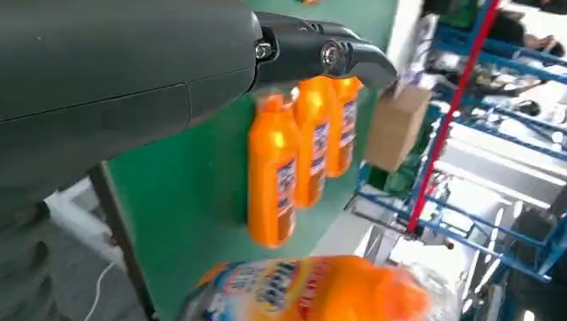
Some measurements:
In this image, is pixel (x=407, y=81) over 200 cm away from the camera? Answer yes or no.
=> No.
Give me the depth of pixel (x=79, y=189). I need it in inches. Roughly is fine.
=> 41 in.
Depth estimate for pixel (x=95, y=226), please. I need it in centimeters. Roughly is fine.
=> 93 cm.
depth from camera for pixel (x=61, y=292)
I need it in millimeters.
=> 1324 mm.
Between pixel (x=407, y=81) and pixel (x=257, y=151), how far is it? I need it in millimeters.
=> 757 mm.
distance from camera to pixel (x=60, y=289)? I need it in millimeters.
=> 1317 mm.
